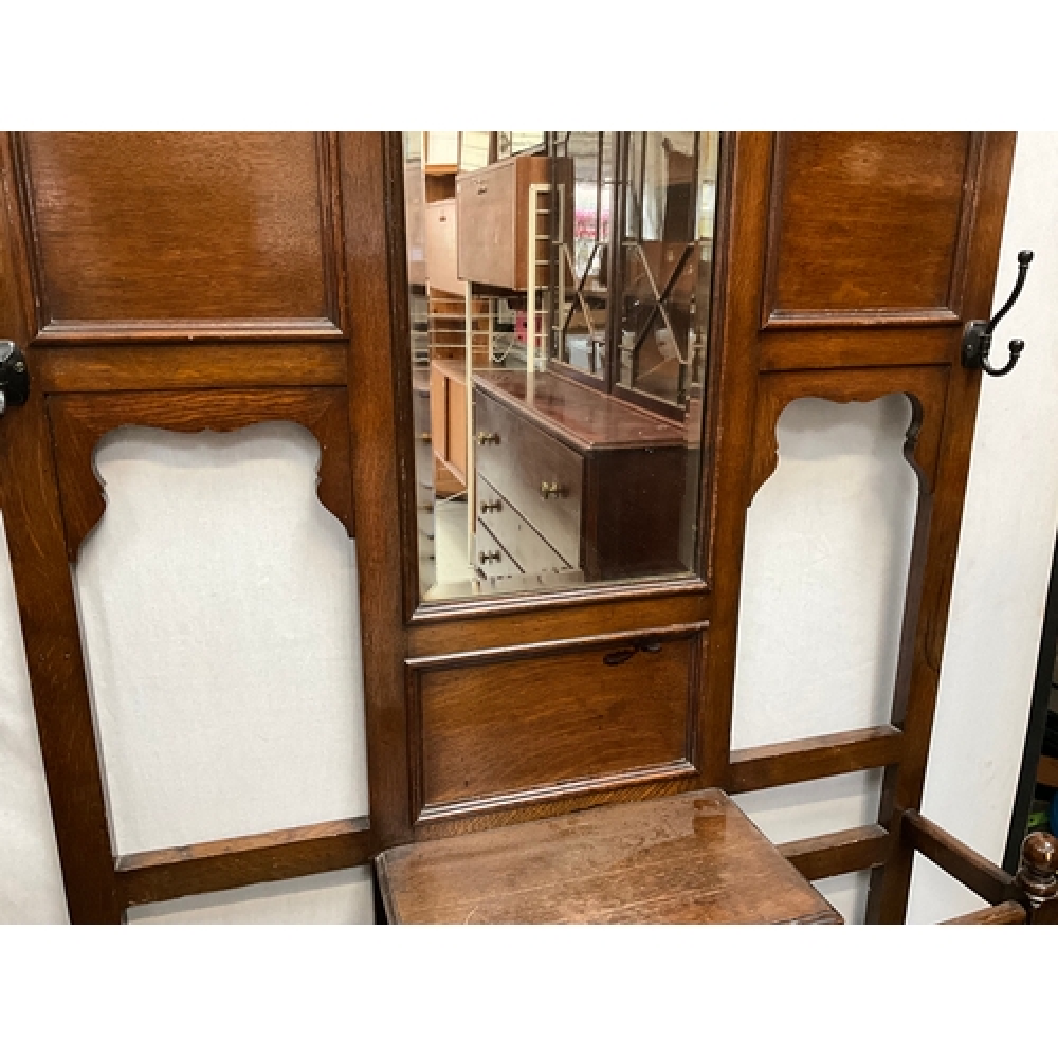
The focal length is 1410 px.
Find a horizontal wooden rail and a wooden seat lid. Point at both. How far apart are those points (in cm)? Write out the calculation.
Horizontal wooden rail: at (242, 862), depth ≈ 157.4 cm
Wooden seat lid: at (606, 870), depth ≈ 155.5 cm
Offset across the image ≈ 40.5 cm
Depth offset = 157.4 − 155.5 = 1.9 cm
Distance = √(offset across the image² + depth offset²) = √(40.5² + 1.9²) = 40.5 cm
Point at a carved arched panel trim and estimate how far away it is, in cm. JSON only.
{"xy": [847, 392], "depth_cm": 162.2}
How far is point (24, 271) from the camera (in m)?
1.335
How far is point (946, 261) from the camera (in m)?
1.608
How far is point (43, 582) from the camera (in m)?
1.427
